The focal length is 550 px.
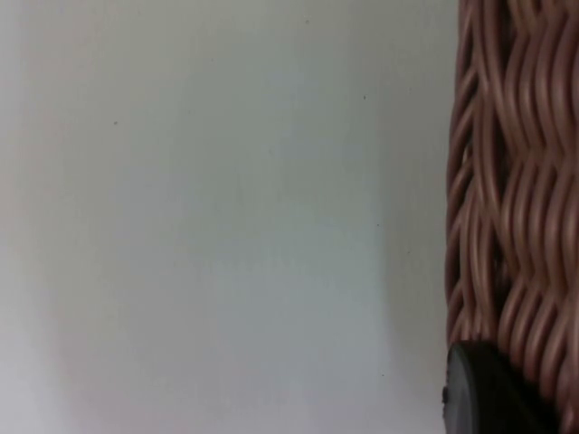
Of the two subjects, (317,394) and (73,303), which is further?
(317,394)

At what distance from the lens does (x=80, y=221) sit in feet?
0.70

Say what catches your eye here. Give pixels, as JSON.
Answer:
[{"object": "woven basket wall", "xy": [516, 181]}]

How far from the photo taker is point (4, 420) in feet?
0.68

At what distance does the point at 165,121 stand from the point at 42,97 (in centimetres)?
4.4

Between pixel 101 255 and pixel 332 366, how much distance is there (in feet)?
0.38

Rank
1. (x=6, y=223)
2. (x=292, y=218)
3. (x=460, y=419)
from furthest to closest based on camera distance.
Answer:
(x=292, y=218), (x=6, y=223), (x=460, y=419)

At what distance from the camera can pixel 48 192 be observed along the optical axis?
0.680ft

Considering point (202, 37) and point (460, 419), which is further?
point (202, 37)

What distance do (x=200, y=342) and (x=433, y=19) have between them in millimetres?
184

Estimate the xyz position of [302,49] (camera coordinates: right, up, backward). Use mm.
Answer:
(4, 77, -242)

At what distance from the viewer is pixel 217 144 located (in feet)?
0.76

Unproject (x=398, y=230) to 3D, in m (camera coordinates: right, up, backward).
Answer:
(0.051, -0.001, -0.269)

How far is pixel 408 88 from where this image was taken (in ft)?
0.87

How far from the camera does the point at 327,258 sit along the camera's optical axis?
255mm

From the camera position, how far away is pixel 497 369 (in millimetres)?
125

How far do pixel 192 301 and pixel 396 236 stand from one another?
0.10 metres

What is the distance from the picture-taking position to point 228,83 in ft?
0.76
